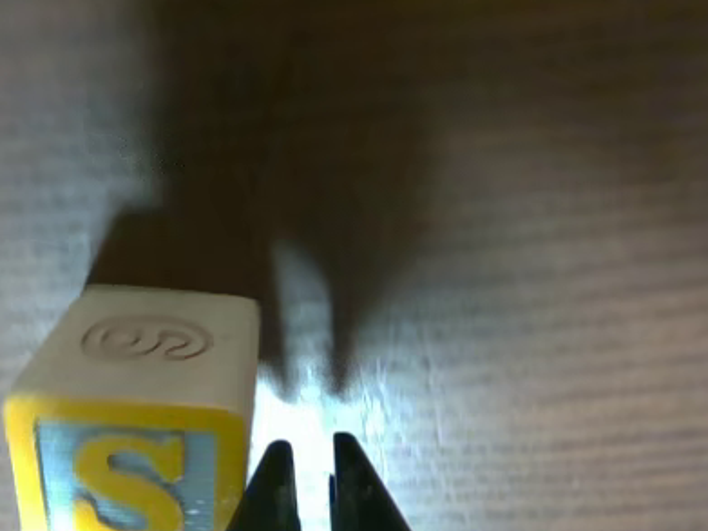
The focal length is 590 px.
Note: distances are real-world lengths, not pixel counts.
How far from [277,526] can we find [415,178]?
0.05 m

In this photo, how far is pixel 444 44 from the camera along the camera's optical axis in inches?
3.33

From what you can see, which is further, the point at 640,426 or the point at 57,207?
the point at 640,426

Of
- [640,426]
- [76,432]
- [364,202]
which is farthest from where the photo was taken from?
[640,426]

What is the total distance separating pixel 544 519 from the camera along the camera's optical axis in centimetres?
12.3

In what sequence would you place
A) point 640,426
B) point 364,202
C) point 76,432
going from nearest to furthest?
1. point 76,432
2. point 364,202
3. point 640,426

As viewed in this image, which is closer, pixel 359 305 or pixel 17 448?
pixel 17 448

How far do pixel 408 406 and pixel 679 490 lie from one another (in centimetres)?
6.0

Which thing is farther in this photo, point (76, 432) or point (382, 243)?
point (382, 243)

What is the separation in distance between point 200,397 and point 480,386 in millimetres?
54

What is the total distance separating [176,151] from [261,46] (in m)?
0.02

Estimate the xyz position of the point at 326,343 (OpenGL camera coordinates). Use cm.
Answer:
(-0.5, -1.3, -10.2)

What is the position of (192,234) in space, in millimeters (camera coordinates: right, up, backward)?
(-26, 5, -92)

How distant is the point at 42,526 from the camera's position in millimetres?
78

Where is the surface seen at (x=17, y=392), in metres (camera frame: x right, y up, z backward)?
(-0.044, -0.016, -0.072)

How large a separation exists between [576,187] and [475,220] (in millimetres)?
16

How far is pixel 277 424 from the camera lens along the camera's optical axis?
4.23 inches

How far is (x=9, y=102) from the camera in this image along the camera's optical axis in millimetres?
81

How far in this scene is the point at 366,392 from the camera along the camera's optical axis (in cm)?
10.6

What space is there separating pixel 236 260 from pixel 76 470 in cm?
3.9

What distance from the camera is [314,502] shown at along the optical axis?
0.379ft

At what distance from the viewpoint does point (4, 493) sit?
0.11 m

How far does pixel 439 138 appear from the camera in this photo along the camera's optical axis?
0.09m
